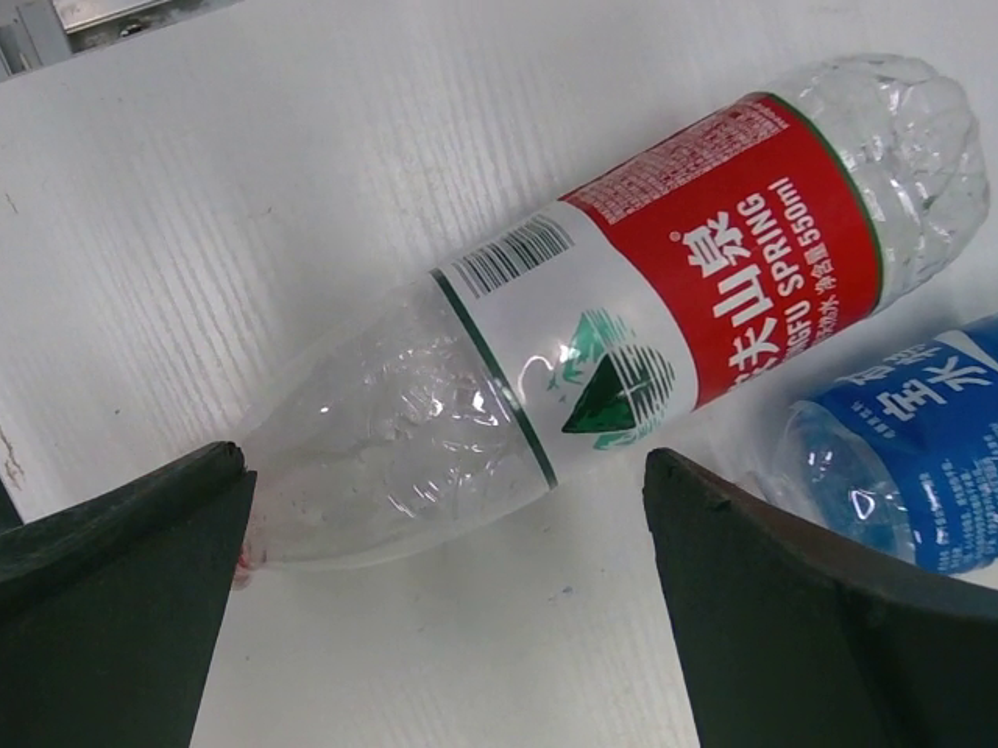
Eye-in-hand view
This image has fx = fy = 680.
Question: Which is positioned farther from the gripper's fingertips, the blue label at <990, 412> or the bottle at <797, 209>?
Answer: the blue label

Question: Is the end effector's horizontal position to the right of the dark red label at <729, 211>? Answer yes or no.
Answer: no

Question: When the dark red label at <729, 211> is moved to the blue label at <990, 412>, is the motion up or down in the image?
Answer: down

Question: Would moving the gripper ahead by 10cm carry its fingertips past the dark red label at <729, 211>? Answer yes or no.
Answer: yes

